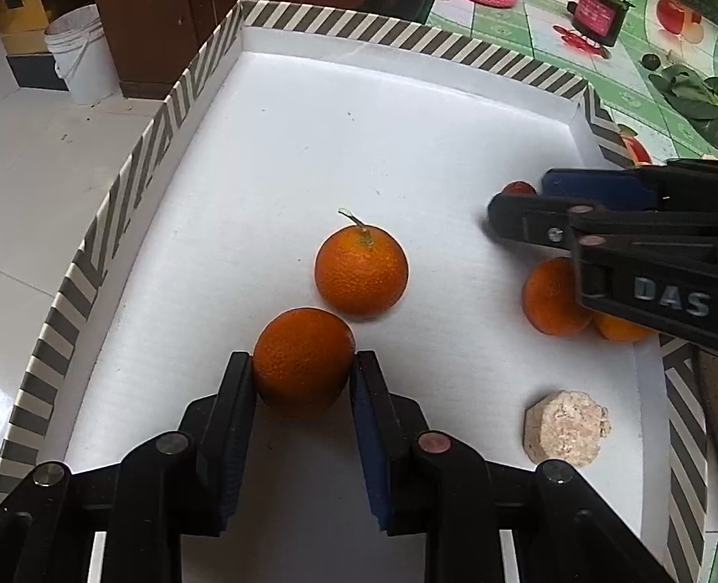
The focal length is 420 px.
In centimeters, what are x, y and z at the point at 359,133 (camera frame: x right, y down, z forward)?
(0.1, -7.8, 19.7)

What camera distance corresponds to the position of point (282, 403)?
0.11 metres

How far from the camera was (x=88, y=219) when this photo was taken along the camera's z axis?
3.464ft

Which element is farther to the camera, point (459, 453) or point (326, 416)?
point (326, 416)

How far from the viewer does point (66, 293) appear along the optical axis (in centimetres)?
9.7

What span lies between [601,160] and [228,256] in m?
0.21

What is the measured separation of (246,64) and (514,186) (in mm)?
162

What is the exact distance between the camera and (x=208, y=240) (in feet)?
0.50

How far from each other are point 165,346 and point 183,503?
0.247 ft

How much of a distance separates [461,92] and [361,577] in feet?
0.81

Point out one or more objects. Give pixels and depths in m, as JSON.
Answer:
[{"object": "stemmed orange", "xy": [360, 271], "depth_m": 0.129}]

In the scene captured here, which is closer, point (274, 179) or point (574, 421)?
point (574, 421)

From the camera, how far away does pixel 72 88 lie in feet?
4.18

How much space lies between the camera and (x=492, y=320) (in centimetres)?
15.8

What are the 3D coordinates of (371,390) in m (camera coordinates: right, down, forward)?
(0.003, 0.025, 0.102)

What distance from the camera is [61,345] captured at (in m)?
0.10

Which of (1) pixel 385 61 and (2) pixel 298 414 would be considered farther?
(1) pixel 385 61

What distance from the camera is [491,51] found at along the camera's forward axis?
20.8cm
